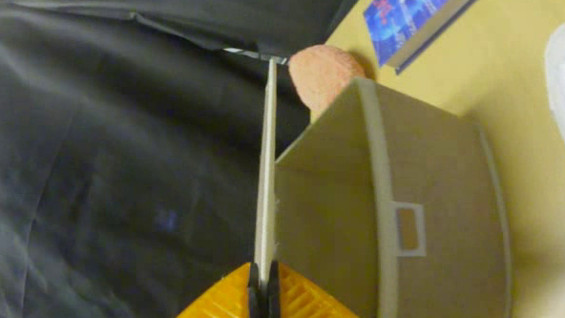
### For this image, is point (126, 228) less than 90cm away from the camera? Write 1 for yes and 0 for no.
1

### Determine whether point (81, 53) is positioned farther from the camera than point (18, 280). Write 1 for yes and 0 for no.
1

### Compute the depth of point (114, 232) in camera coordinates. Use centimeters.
~60.3cm.

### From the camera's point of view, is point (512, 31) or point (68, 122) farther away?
Point (68, 122).

